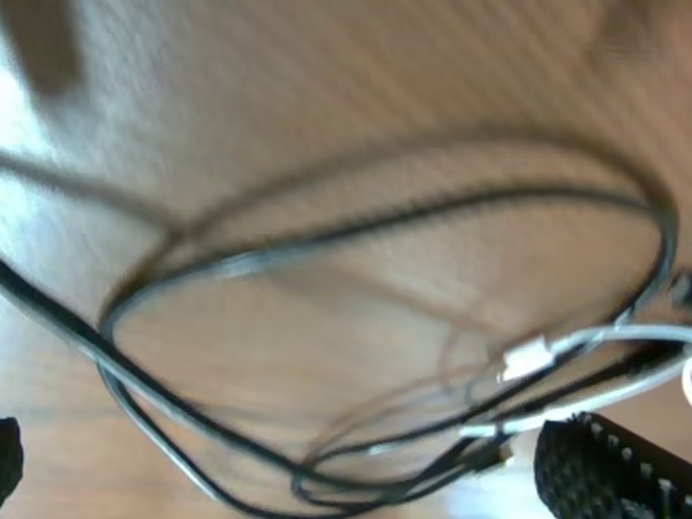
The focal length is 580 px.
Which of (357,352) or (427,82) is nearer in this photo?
(427,82)

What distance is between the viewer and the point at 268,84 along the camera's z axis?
103 millimetres

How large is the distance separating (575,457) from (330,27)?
8.1cm

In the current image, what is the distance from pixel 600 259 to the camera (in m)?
0.193

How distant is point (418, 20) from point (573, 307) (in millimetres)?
148

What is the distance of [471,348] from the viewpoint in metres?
0.226

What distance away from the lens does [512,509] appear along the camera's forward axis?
21.47 inches

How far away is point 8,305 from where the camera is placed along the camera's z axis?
5.31 inches

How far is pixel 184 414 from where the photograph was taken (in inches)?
8.19

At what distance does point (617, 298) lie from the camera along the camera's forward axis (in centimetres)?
22.2

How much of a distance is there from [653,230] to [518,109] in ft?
0.280

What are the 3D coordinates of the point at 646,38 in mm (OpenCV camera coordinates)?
(59, -44, 119)

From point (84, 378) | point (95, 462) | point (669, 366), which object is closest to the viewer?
point (84, 378)

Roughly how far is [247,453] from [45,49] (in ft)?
0.695

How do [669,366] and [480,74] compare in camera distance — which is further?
[669,366]

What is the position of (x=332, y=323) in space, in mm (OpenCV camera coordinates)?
(-5, 20, 183)

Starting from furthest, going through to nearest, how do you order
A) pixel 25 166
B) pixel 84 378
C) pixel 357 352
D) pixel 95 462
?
pixel 95 462 > pixel 357 352 > pixel 84 378 > pixel 25 166

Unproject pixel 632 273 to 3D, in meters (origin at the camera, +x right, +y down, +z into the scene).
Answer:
(0.095, 0.005, 0.206)

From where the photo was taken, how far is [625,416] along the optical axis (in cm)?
36.6

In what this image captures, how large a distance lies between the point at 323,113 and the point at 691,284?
6.97 inches

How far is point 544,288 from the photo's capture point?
0.651 ft

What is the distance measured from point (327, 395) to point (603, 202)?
12.2cm
